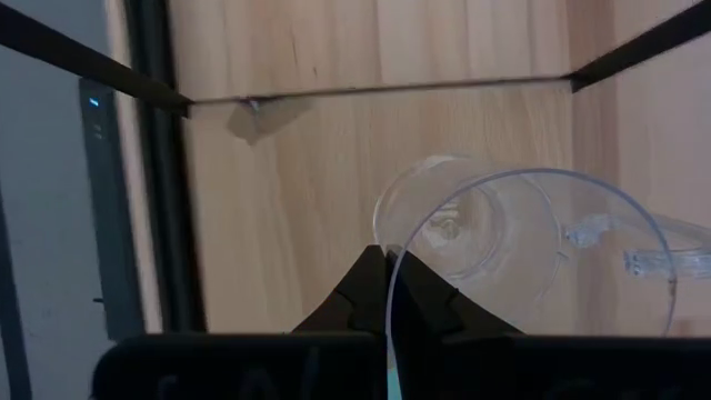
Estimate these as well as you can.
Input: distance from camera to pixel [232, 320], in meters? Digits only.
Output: 0.198
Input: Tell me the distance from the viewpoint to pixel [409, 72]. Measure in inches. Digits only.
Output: 9.0
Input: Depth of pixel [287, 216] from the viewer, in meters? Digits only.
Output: 0.193
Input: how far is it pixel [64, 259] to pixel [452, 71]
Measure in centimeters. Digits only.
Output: 129.7
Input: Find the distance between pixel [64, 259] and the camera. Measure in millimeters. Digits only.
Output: 1076
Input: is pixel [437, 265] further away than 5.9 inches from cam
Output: Yes.
